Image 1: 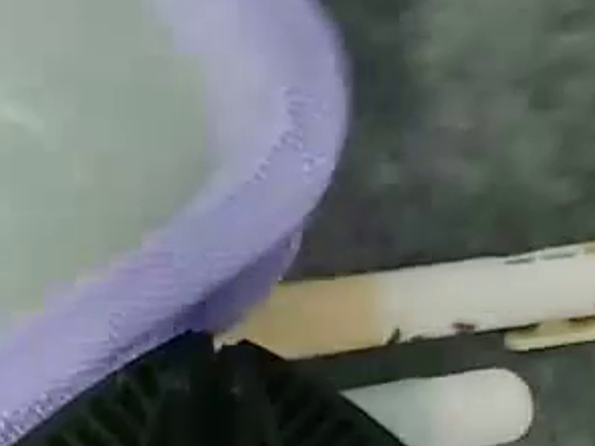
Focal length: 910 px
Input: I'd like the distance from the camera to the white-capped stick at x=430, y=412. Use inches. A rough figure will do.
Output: 6 in.
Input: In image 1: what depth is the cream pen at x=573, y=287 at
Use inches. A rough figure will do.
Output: 5 in.
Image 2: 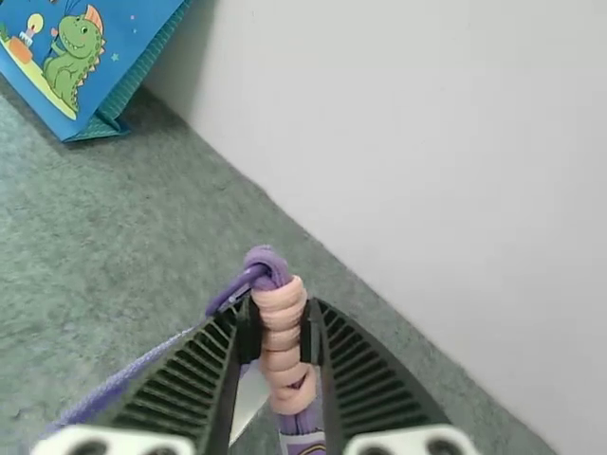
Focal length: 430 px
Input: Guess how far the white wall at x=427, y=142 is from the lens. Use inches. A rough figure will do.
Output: 16 in.
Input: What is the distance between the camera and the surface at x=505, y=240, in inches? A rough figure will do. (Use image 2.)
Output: 16 in.
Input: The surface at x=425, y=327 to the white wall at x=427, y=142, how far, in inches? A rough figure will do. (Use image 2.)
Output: 8 in.
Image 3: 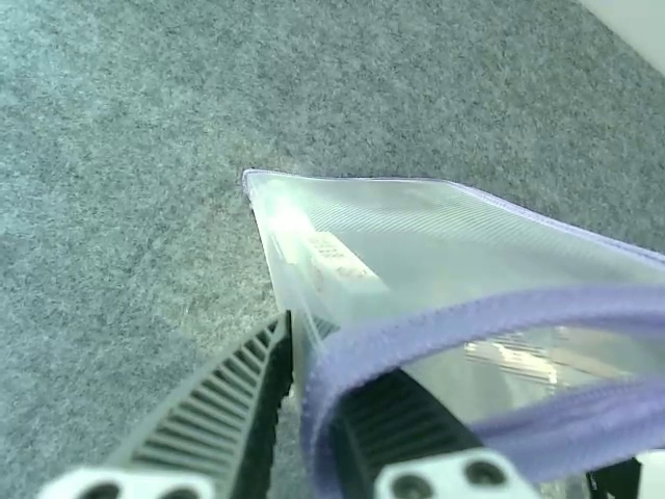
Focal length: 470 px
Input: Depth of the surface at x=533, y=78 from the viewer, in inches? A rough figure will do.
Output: 14 in.
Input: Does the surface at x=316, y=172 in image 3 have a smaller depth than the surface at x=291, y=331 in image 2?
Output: No.
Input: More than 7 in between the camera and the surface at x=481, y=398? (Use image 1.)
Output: No.
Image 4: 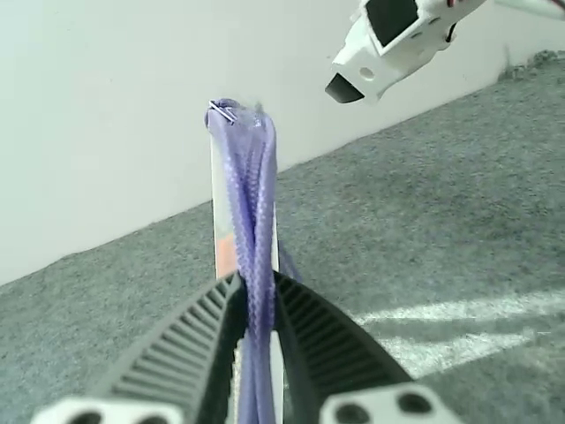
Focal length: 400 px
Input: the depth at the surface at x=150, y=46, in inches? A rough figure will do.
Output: 17 in.
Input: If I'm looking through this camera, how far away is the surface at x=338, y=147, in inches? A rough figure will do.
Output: 23 in.
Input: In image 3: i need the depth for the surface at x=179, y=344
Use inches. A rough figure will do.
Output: 10 in.
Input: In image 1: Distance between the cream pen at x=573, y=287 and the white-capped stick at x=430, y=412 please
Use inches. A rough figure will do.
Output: 1 in.
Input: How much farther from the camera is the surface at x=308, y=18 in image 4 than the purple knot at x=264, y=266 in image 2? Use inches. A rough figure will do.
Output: 14 in.
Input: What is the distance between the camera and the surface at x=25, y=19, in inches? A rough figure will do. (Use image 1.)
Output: 6 in.
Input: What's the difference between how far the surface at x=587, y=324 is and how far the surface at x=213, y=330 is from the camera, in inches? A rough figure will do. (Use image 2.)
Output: 11 in.
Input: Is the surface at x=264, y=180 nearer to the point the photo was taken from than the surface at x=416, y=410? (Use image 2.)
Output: No.
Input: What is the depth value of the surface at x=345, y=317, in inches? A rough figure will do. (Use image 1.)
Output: 5 in.
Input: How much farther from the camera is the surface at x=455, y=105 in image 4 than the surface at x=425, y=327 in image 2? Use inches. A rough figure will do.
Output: 5 in.
